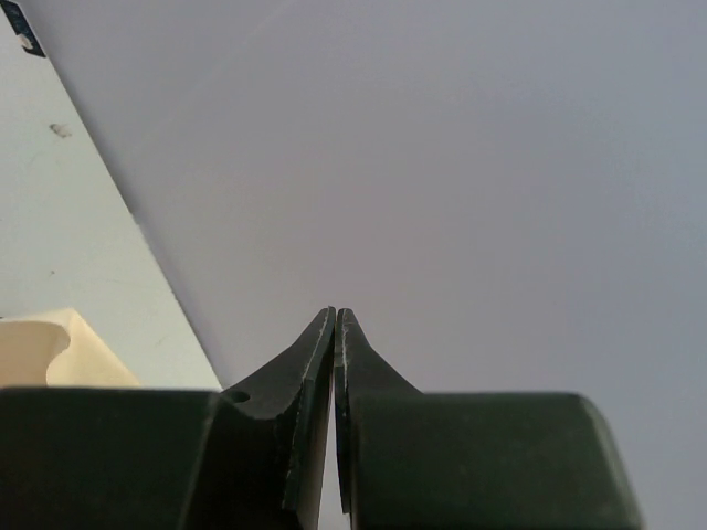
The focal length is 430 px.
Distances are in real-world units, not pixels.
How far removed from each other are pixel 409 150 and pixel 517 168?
134mm

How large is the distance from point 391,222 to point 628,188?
0.27 metres

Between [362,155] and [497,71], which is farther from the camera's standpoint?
[362,155]

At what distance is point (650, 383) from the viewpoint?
490 mm

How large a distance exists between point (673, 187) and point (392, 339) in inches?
14.61

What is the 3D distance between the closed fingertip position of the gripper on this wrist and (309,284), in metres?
0.49

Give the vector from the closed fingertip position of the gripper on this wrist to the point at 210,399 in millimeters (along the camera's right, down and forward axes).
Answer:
(-5, -6, -115)

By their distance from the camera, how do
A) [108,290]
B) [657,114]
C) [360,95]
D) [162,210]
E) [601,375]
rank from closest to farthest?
[657,114]
[601,375]
[360,95]
[108,290]
[162,210]

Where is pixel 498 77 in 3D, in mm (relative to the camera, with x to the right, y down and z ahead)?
(169, -226, 501)

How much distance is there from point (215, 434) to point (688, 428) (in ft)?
2.02

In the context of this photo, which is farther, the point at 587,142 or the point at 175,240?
the point at 175,240

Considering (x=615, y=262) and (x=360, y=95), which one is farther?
(x=360, y=95)

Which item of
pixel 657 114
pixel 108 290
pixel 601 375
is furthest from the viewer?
pixel 108 290

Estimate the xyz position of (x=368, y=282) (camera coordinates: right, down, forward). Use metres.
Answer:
(0.020, 0.015, 0.603)

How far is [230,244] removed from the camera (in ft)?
2.24

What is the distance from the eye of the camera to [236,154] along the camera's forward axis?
0.65m

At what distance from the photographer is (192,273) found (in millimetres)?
722

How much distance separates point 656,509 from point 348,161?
571mm

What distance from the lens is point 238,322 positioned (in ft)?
2.30

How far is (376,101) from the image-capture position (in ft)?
1.83

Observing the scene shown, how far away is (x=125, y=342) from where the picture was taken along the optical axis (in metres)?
0.62

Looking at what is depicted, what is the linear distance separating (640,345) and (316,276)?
41.5 centimetres

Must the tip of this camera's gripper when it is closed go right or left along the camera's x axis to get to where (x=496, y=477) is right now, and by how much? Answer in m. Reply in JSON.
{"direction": "right", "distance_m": 0.016}

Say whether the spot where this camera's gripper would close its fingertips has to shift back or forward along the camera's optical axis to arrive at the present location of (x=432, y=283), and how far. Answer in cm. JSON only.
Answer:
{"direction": "forward", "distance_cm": 42.0}

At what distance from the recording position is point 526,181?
1.667 ft

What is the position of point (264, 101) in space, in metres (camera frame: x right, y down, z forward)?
(-0.128, -0.245, 0.618)

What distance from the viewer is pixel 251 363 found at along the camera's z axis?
70.5 cm
